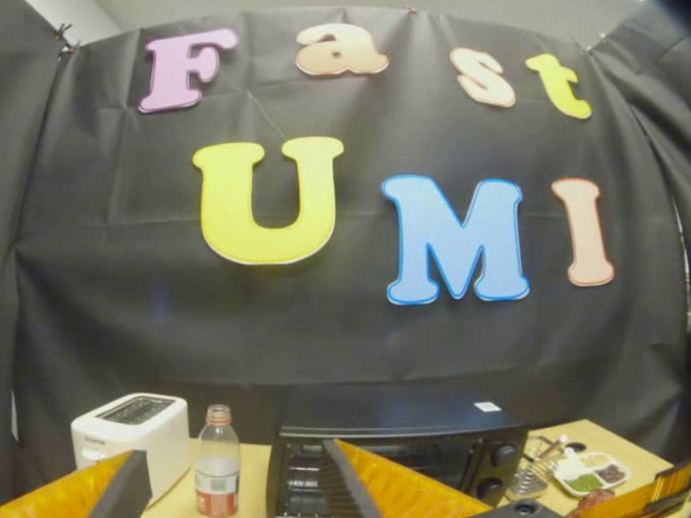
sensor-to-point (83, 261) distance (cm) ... 74.8
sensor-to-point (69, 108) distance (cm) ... 86.2
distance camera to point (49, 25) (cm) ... 85.2
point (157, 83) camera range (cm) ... 93.2
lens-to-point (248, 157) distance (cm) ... 86.6
